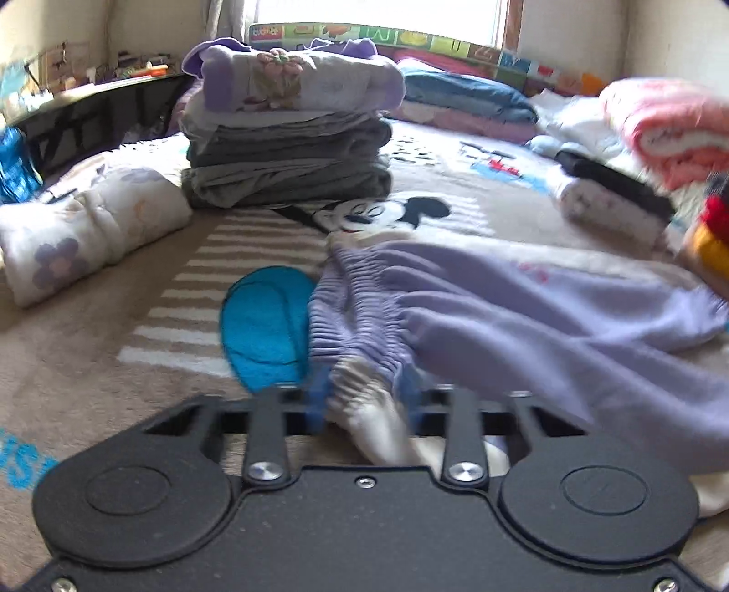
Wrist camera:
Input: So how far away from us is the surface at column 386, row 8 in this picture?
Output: 120.9 centimetres.
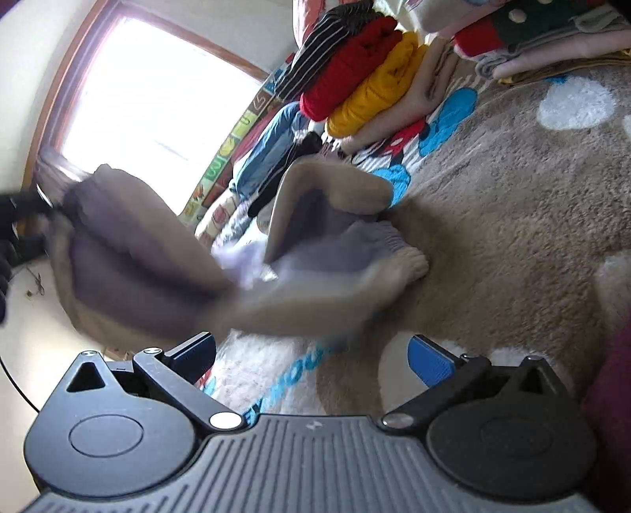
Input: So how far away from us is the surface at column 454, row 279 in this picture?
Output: 16.8 centimetres.
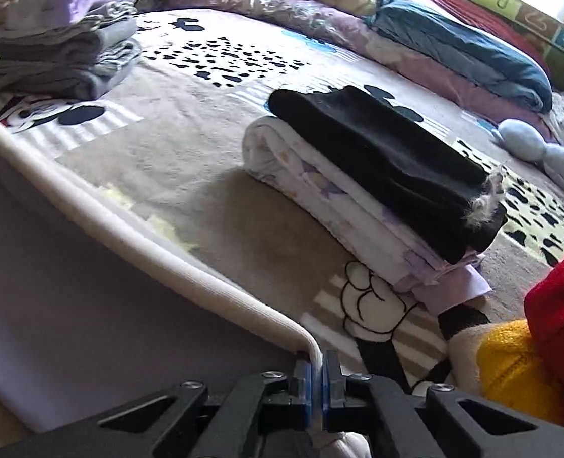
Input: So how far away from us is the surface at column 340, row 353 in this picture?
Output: 24.4 centimetres.
